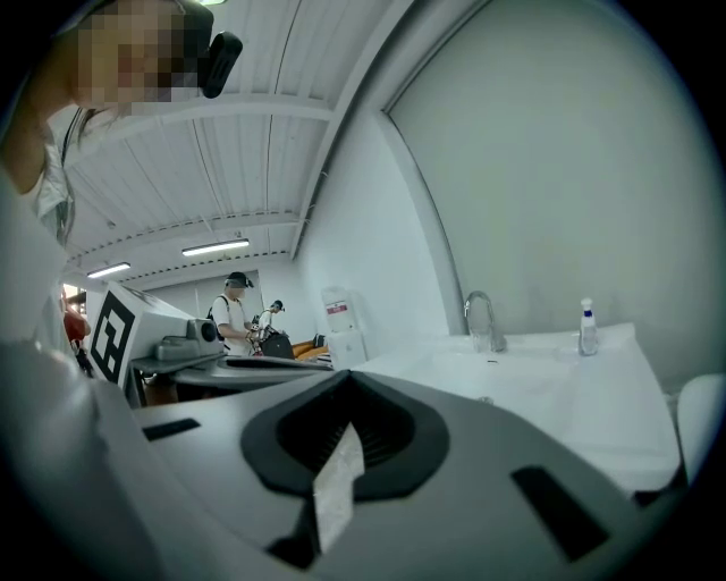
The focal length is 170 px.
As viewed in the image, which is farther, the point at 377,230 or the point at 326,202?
the point at 326,202

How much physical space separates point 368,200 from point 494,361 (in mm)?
1243

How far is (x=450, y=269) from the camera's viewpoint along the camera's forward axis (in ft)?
2.825

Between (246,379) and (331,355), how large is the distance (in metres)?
1.676

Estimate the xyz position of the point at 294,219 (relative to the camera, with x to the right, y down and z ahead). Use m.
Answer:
(-1.068, -1.181, 2.629)

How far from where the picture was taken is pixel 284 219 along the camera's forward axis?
8.314 feet

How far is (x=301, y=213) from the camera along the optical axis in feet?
7.949

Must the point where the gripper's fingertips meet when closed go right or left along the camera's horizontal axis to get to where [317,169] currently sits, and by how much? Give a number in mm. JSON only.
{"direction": "left", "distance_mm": 445}

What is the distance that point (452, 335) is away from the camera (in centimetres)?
79.5

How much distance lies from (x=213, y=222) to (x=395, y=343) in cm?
284.9

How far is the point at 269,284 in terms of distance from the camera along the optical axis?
12.829 ft

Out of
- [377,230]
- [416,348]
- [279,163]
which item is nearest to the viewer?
[416,348]

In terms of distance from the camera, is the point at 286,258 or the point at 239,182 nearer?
the point at 239,182

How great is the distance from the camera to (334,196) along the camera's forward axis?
1702 mm

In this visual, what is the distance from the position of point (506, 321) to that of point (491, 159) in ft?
2.477

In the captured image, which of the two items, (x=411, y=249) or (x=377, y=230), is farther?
(x=377, y=230)

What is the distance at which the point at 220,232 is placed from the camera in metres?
2.099

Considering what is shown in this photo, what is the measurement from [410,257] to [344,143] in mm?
1326

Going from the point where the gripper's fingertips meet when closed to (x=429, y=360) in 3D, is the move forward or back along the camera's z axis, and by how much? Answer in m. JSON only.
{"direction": "forward", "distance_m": 0.619}

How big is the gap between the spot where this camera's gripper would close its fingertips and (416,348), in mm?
849

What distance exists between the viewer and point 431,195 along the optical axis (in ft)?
2.920

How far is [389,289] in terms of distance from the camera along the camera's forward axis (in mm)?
1173

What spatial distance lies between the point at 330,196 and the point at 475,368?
1.986 metres

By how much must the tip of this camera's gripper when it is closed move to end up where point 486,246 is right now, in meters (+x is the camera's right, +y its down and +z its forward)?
(0.610, -0.260, 0.582)

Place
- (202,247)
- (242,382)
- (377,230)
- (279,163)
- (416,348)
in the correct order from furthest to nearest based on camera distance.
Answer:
(202,247)
(279,163)
(377,230)
(416,348)
(242,382)

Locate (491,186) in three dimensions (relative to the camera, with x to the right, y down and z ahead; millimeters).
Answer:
(605, -473, 590)

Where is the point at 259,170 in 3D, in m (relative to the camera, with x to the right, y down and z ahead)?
(-1.129, -1.362, 1.548)
